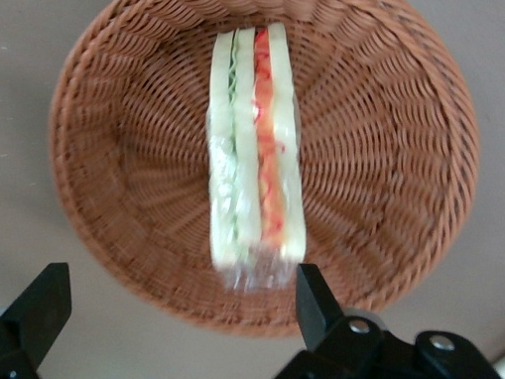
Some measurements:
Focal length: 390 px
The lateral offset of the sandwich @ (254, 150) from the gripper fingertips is 0.035 metres to the right.
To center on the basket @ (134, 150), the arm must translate left.
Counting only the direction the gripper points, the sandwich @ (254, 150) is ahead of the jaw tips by 0.060 metres.
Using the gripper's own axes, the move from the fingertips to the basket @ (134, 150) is 0.053 metres to the left, 0.023 metres up and 0.159 metres forward.
